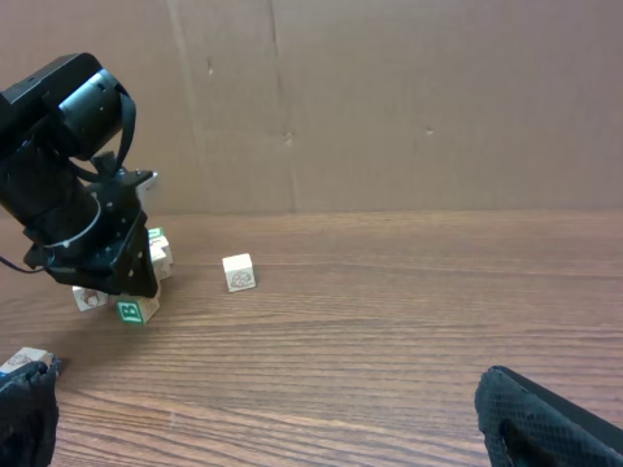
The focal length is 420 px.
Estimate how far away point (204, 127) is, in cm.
63.5
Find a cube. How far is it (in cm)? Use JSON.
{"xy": [235, 263], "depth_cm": 46.8}
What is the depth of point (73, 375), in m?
0.38
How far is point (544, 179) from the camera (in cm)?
54.3
